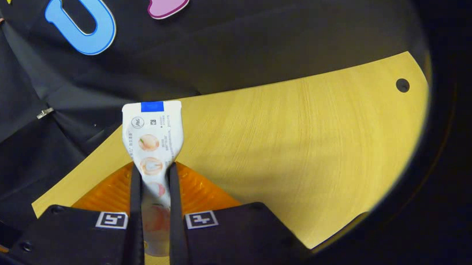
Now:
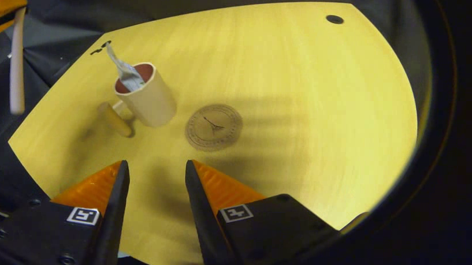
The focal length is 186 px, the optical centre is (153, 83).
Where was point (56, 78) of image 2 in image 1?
[93, 145]
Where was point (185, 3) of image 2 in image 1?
[241, 76]
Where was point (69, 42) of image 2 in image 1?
[103, 109]
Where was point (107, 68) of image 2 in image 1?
hidden
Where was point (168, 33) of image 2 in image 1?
[222, 117]
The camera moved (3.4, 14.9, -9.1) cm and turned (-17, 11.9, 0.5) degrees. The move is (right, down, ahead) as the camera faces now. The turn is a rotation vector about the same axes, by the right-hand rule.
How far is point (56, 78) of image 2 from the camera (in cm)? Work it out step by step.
Match in image 1: (93, 145)
Lens distortion: too large to triangulate
Depth by eye ≈ 104.3 cm
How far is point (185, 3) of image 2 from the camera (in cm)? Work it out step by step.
Match in image 1: (241, 76)
Lens distortion: too large to triangulate
Depth by eye ≈ 61.4 cm
